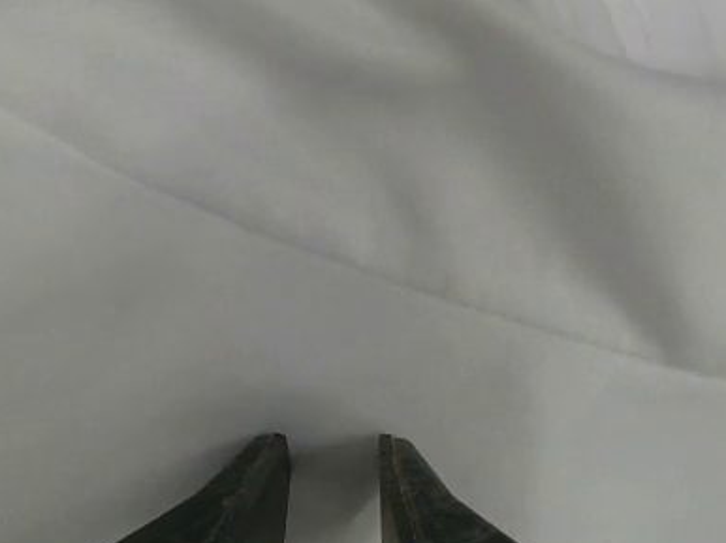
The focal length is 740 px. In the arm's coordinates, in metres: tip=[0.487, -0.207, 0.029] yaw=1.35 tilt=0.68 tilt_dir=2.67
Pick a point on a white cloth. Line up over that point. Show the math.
White cloth: at (563, 198)
Spot straight below the gripper: (327, 440)
Gap right in the picture ≈ 0.048 m
Gap up in the picture ≈ 0.050 m
Picture right, in the arm's axes = (cos(yaw), sin(yaw)) = (cos(1.35), sin(1.35)) = (0.219, 0.976)
Picture up, in the arm's axes = (-sin(yaw), cos(yaw)) = (-0.976, 0.219)
Move = gap right · picture right + gap up · picture up = 0.048 · (0.219, 0.976) + 0.050 · (-0.976, 0.219) = (-0.038, 0.058) m
New position = tip + move = (0.487, -0.207) + (-0.038, 0.058) = (0.449, -0.149) m
Distance to move = √((-0.038)² + 0.058²) = 0.069 m
Lined up already (within 0.02 m)? 0.069 ≥ 0.02, so no
